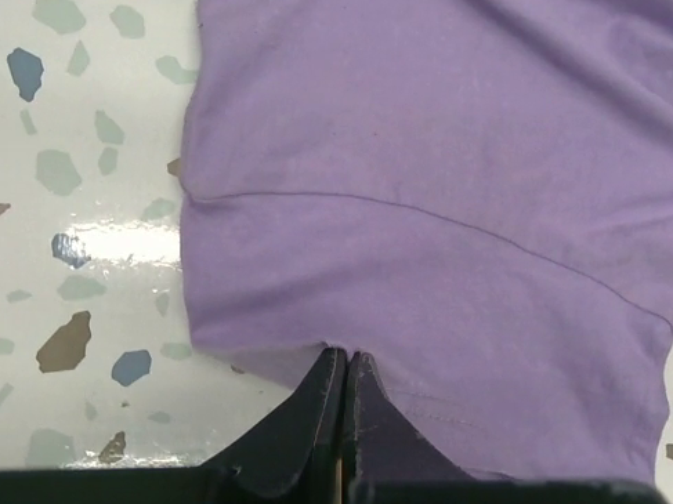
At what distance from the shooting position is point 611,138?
242 millimetres

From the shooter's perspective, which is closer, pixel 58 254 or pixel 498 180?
pixel 58 254

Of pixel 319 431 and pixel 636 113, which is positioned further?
pixel 636 113

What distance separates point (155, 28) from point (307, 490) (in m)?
0.222

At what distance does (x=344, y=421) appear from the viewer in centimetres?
9.5

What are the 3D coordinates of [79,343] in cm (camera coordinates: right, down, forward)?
(-9.8, 3.5, 21.1)

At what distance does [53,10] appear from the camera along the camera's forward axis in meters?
0.229

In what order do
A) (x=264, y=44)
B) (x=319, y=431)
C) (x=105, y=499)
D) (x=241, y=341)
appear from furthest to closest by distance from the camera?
(x=264, y=44)
(x=241, y=341)
(x=319, y=431)
(x=105, y=499)

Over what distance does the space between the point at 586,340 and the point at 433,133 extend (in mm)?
113

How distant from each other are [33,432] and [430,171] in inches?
7.34

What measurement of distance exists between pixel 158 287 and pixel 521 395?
0.155 m

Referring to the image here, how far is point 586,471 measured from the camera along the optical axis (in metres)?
0.215

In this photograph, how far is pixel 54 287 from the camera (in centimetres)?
21.3

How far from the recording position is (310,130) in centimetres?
23.1

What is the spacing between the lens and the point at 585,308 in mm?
229

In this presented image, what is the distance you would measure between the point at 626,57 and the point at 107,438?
28.1 cm

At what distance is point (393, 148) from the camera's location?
23.3 centimetres

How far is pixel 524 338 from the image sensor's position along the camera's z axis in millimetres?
225

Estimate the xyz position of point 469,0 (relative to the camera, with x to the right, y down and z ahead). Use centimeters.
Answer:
(6.1, -11.5, 24.5)

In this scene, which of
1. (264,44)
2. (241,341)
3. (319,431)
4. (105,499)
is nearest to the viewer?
(105,499)

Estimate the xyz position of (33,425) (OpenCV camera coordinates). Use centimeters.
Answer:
(-11.2, 6.5, 20.5)

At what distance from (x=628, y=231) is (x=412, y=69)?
0.401ft
